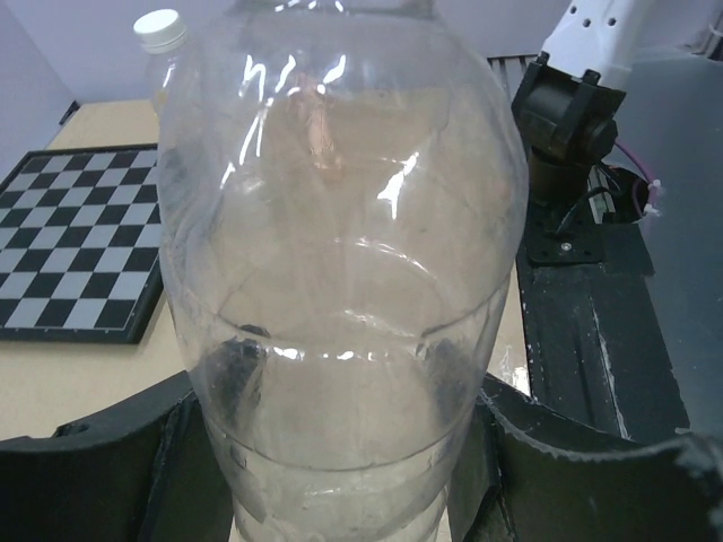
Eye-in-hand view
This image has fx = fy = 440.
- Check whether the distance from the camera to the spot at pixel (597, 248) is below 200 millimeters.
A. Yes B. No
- B. No
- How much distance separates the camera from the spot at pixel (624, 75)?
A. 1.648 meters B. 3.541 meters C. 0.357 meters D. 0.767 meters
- C. 0.357 meters
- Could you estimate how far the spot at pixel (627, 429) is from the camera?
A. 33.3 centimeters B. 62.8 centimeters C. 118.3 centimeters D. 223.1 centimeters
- A. 33.3 centimeters
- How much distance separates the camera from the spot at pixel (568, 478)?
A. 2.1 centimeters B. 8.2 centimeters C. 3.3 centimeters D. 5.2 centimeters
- D. 5.2 centimeters
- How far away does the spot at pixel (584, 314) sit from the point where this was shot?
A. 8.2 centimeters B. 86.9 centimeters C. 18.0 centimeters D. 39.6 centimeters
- D. 39.6 centimeters
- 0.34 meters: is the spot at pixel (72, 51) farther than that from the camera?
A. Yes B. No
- A. Yes
